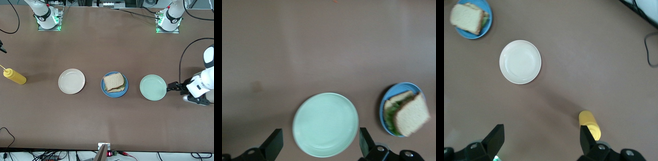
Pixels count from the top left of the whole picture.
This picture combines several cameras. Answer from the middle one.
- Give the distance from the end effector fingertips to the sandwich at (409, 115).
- ~401 mm
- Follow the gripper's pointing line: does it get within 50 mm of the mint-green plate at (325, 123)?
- no
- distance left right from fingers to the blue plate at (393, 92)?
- 237 mm to the right
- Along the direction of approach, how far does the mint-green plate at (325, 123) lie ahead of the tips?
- ~236 mm
